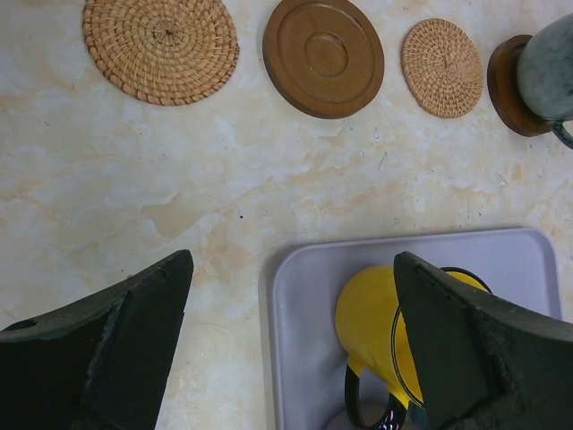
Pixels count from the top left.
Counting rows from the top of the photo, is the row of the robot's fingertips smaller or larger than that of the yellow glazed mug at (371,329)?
The row number is smaller for the robot's fingertips.
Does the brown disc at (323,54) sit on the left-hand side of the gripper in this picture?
no
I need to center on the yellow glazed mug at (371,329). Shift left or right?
Confirmed: right.
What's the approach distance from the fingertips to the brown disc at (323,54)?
About 8.4 inches.
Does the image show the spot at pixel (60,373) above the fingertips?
No.
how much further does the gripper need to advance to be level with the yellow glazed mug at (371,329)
That'd be 0.4 inches.
